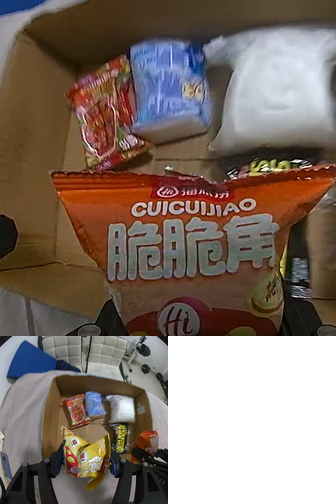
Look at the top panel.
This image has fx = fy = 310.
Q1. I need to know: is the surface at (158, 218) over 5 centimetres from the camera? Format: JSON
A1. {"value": true}

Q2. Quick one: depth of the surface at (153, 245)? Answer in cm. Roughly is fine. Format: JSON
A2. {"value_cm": 7}

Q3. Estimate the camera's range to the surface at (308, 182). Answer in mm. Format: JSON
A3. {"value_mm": 76}

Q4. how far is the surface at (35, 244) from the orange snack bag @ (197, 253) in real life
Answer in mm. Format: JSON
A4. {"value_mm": 281}

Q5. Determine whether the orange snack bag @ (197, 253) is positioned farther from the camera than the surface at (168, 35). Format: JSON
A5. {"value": false}

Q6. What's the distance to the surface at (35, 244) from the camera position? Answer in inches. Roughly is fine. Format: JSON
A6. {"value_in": 12}

